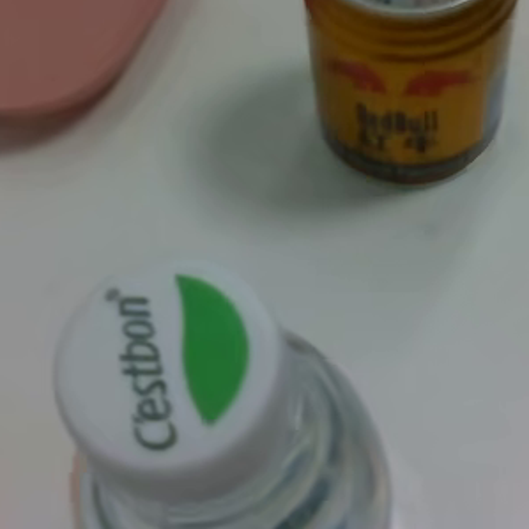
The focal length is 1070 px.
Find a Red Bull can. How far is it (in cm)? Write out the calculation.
Pixel: (414, 25)
Endpoints: (306, 23), (510, 23)
Size in pixels = 510 - 306 = 204 px
Actual size: about 5.5 cm
Depth = focal length * actual size / size in pixels = 1070 * 5.5 / 204 = 28.8 cm
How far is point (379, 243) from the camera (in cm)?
33.5
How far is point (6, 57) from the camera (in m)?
0.387
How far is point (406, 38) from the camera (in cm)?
27.3
